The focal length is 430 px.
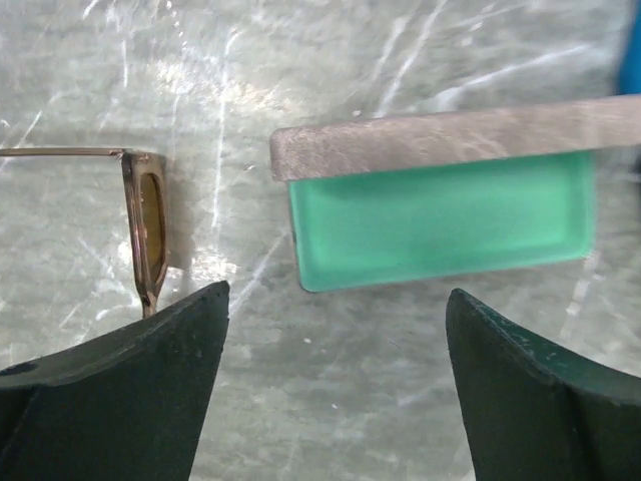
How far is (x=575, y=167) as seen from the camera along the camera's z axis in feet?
0.75

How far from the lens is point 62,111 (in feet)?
0.71

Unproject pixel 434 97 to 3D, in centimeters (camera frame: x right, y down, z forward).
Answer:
(5.9, -7.4, 22.0)

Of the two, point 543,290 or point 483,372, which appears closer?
point 483,372

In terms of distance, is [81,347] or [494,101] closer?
[81,347]

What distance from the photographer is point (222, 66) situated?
0.21 meters

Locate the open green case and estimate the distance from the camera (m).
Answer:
(442, 224), 0.233 m

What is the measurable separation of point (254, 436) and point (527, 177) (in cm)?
21.4

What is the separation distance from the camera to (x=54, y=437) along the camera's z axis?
0.217ft

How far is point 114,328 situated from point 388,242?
6.06 inches

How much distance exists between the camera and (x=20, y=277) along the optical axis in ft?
0.76

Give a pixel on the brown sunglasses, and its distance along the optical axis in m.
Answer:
[144,224], 0.188 m

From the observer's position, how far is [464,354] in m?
0.12

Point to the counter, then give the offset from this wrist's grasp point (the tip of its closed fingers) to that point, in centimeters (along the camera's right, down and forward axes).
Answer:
[81, 81], offset (-12.0, -9.4, 6.6)

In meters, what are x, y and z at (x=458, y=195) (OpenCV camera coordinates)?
(0.075, -0.024, 0.230)

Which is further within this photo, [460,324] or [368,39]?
[368,39]

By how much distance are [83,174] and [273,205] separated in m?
0.10

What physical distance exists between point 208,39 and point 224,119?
3.8cm

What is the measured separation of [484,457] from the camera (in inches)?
4.01

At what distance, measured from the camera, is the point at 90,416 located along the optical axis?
0.07 m
